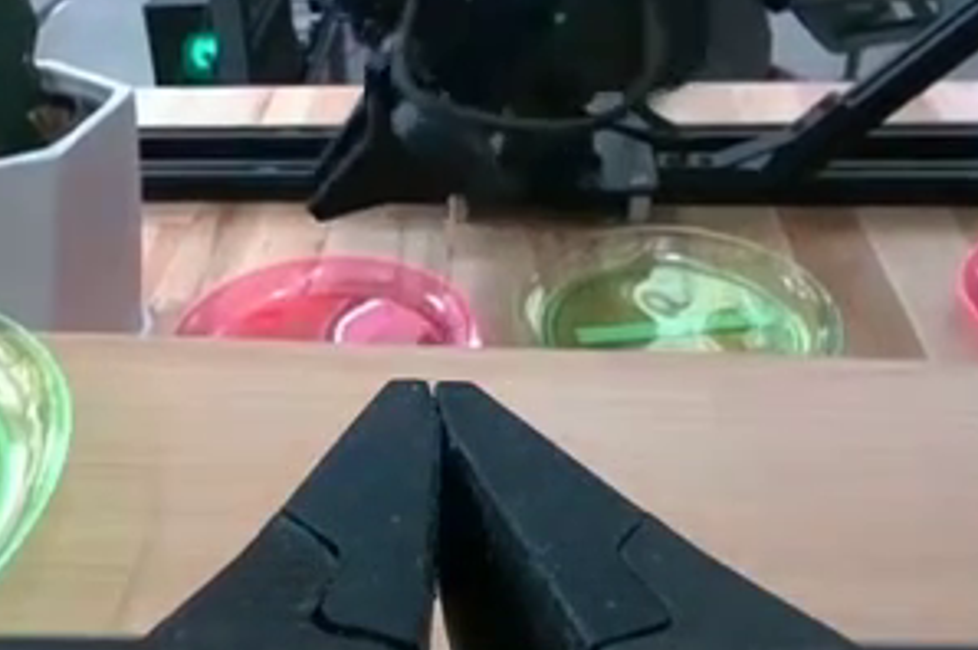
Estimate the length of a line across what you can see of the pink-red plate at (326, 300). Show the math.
Actual size ≈ 15.1 cm
Opposite edges: (205, 296), (468, 303)
Apparent size = √((468 - 205)² + (303 - 296)²) = 263 px
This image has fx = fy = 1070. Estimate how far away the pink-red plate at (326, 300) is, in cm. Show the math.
Distance = focal length · actual size / apparent size = 1070 · 15.1 / 263 = 61.4 cm
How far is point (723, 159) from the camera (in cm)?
65.5
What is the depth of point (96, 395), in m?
0.309
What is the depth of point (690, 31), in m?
0.434
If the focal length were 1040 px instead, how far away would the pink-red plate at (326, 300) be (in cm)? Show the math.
Distance = focal length · actual size / apparent size = 1040 · 15.1 / 263 = 59.7 cm
